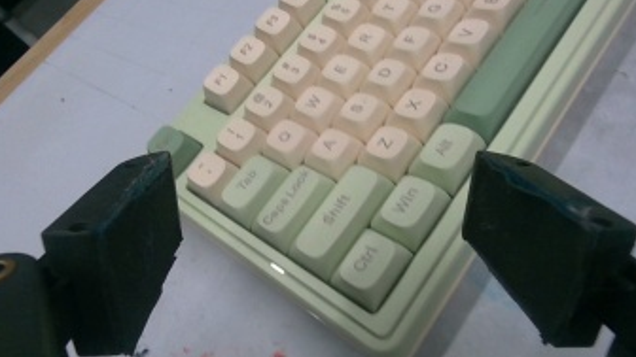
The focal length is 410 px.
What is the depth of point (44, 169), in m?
0.27
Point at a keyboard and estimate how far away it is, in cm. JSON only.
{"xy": [388, 76], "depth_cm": 16.0}
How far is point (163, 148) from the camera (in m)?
0.17
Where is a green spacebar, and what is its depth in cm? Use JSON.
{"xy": [491, 93], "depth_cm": 14.1}
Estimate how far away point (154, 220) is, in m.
0.09
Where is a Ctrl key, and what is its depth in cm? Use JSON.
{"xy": [377, 259], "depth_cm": 12.7}
